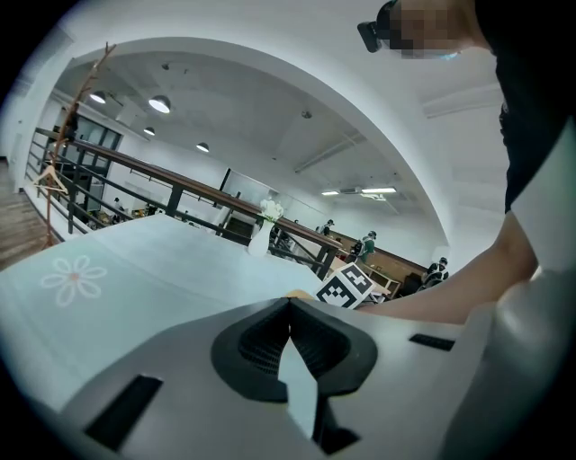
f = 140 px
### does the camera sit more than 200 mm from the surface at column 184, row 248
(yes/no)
Yes

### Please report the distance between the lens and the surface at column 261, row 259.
704 mm.

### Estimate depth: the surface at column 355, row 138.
Estimated at 2585 mm.

